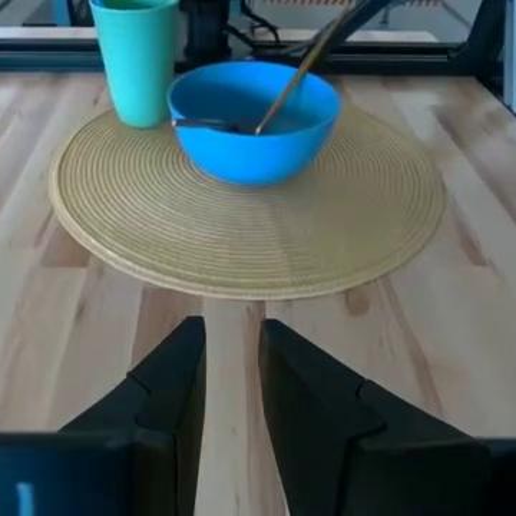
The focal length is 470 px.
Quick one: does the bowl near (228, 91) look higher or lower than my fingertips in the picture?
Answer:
Higher.
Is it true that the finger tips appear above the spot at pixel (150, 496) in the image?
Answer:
Yes.
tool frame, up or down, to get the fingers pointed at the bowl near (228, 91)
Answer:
Up.
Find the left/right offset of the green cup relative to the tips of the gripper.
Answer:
Left 7.0 cm.
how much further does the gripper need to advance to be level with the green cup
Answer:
About 38.1 cm.
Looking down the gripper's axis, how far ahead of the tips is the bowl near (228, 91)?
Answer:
About 40.4 cm.
